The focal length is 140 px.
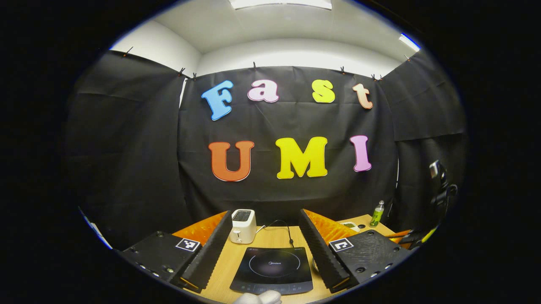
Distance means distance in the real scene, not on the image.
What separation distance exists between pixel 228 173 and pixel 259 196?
258 mm

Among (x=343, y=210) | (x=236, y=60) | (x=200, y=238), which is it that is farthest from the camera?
(x=236, y=60)

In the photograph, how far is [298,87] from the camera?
0.853 metres

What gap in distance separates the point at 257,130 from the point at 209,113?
39.3 cm

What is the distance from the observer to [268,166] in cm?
84.6

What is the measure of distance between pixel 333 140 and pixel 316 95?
1.299 feet

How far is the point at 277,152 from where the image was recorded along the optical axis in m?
0.850

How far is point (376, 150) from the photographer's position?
0.803 meters

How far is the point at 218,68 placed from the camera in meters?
0.942

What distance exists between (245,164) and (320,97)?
2.480 ft

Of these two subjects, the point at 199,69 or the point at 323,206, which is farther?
the point at 199,69

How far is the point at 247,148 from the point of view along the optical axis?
2.797 ft

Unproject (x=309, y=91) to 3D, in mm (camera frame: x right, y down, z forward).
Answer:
(291, -510, 855)

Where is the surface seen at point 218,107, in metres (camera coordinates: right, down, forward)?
(-0.359, -0.373, 0.869)

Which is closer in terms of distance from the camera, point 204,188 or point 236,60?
point 204,188

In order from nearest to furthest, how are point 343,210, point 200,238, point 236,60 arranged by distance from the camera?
1. point 200,238
2. point 343,210
3. point 236,60

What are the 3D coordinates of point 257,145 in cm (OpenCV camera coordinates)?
(-7.2, -6.3, 85.7)

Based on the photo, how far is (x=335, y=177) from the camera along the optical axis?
82.1cm

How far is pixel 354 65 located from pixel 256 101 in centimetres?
110.3

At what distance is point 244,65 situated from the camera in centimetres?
92.9

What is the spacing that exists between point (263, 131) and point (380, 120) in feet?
3.145

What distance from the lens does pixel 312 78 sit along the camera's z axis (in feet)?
2.801

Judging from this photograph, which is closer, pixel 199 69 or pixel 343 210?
pixel 343 210
